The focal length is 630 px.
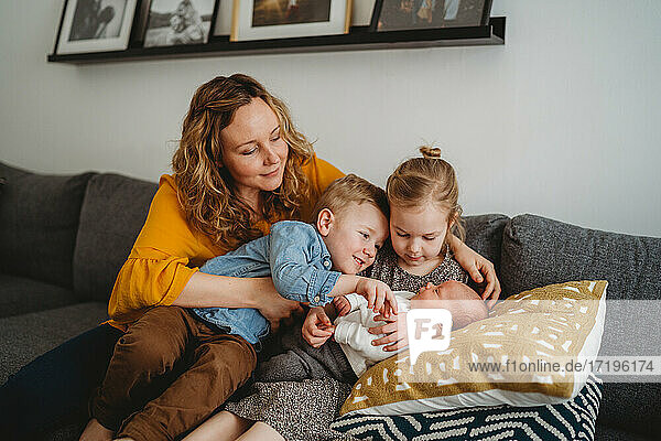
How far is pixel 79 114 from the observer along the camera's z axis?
9.84ft

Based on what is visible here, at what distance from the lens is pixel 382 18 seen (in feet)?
6.57

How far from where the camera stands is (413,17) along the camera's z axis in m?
1.95

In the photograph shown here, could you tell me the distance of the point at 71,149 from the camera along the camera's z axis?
10.1 ft

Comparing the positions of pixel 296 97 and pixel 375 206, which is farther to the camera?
pixel 296 97

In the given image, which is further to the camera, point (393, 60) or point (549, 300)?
point (393, 60)

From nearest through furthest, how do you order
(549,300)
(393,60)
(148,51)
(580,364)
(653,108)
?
(580,364)
(549,300)
(653,108)
(393,60)
(148,51)

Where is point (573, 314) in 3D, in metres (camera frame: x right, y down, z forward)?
(0.50, 0.19, 1.29)

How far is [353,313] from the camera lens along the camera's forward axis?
1.47m

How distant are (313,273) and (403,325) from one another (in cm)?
23

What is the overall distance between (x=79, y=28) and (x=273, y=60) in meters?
1.08

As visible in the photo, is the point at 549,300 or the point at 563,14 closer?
the point at 549,300

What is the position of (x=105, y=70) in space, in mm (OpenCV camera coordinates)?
(-1020, -681, 2861)

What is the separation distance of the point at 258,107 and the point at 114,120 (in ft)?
4.91

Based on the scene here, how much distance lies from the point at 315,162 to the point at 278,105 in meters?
0.24

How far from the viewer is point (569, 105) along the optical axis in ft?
5.95

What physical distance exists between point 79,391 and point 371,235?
32.4 inches

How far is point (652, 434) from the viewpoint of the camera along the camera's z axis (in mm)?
1420

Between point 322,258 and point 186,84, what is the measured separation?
1.38 metres

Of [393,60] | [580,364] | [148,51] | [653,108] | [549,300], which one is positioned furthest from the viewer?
[148,51]

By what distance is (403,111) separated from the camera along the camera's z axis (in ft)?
6.86

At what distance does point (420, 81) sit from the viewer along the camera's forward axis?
205 centimetres

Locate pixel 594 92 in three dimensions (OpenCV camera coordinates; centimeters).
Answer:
(74, -36, 178)
